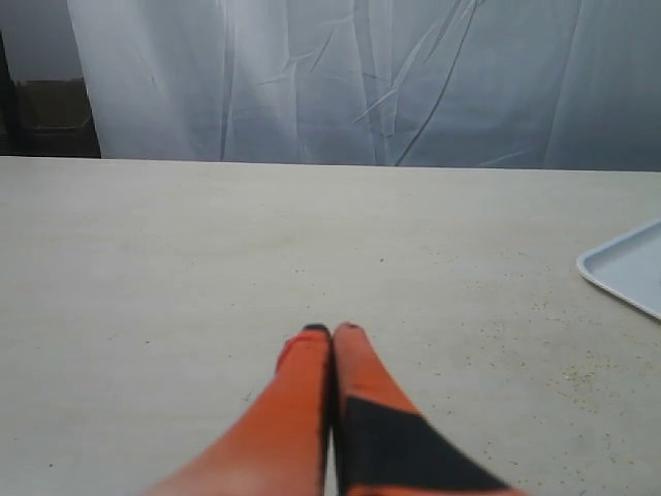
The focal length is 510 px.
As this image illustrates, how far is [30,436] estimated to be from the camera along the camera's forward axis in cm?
31.7

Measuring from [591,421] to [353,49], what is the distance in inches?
22.61

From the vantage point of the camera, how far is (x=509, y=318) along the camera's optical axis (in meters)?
0.42

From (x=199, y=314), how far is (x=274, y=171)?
0.29 m

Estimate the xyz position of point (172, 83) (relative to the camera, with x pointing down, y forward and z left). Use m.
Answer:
(-0.206, 0.743, 0.227)

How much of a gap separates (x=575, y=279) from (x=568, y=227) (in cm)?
10.2

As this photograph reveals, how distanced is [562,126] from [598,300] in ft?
1.37

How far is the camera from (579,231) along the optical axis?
549 millimetres

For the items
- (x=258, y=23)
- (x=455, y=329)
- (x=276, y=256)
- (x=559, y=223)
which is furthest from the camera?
(x=258, y=23)

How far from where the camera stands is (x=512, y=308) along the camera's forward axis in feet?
1.42

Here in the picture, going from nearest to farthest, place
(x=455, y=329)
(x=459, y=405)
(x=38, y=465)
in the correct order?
(x=38, y=465) → (x=459, y=405) → (x=455, y=329)

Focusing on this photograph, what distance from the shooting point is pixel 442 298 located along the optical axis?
44.3 centimetres

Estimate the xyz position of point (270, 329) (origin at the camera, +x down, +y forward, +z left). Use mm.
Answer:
(83, 405, 47)

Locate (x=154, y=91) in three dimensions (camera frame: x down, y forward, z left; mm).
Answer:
(-195, 746, 254)

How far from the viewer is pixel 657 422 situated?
0.34 metres

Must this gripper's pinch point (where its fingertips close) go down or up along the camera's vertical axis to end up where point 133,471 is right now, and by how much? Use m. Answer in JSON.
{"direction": "down", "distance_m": 0.111}

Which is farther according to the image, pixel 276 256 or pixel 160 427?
pixel 276 256

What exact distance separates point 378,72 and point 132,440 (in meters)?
0.60

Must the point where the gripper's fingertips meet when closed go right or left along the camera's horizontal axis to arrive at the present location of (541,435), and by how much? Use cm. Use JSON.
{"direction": "right", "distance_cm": 13.3}

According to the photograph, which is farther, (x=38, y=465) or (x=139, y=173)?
(x=139, y=173)

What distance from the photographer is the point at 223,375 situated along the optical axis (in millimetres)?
362

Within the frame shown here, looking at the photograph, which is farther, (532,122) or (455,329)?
(532,122)

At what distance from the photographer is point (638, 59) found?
2.399 ft

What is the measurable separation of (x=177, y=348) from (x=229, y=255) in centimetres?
12.6

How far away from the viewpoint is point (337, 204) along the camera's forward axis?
591mm

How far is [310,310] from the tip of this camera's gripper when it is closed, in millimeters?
308

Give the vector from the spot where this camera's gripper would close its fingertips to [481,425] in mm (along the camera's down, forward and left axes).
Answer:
(97, 211, -97)
